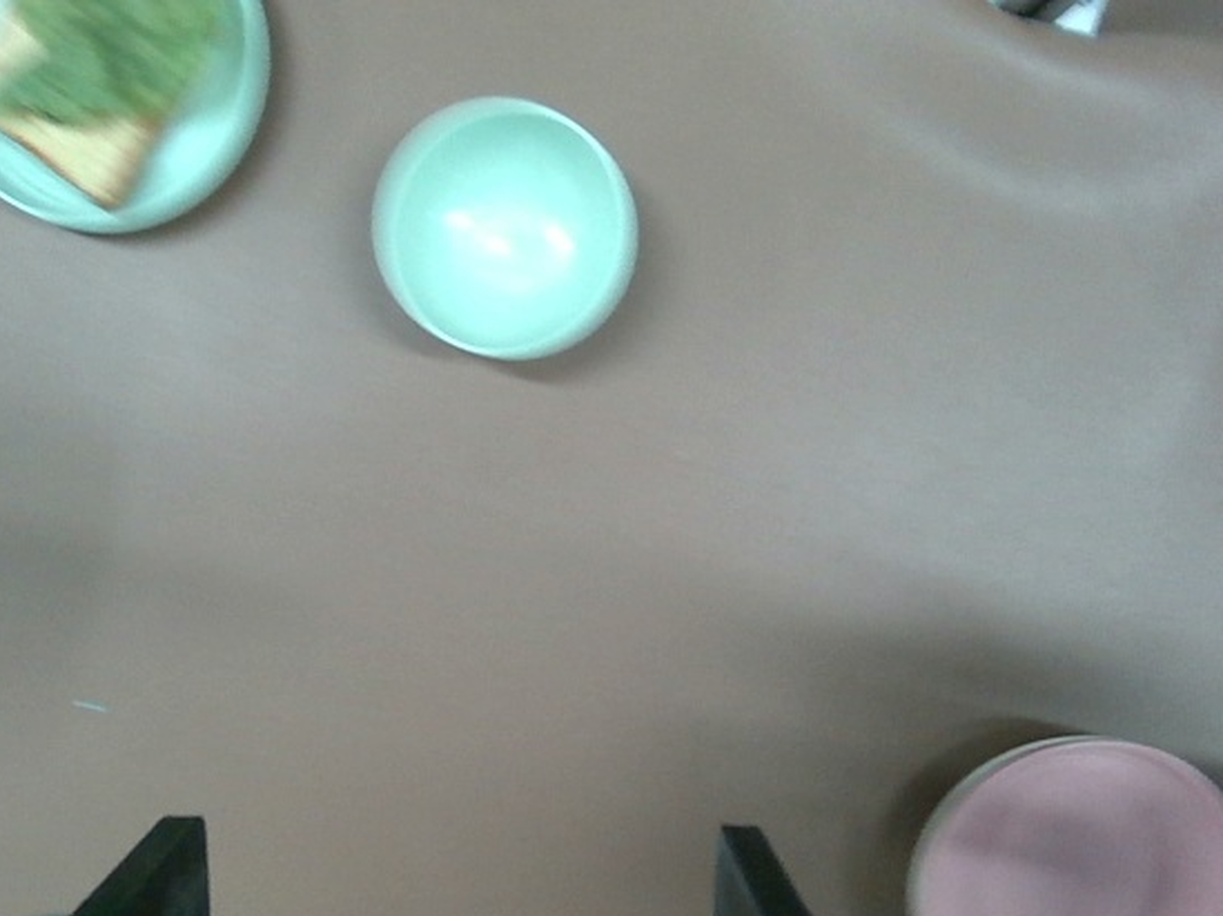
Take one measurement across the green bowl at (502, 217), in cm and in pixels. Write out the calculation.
Actual span ≈ 13.5 cm
Edge pixels: (448, 342), (562, 114)
Span in pixels = √((562 − 448)² + (342 − 114)²) = 255 px
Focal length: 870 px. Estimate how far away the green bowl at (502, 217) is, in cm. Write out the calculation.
Distance from the camera = focal length × actual span / span in pixels = 870 × 13.5 / 255 = 46.1 cm
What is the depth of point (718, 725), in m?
0.545
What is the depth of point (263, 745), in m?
0.553
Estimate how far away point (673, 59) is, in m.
0.505
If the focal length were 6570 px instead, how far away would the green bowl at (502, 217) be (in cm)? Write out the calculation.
Distance from the camera = focal length × actual span / span in pixels = 6570 × 13.5 / 255 = 347.8 cm
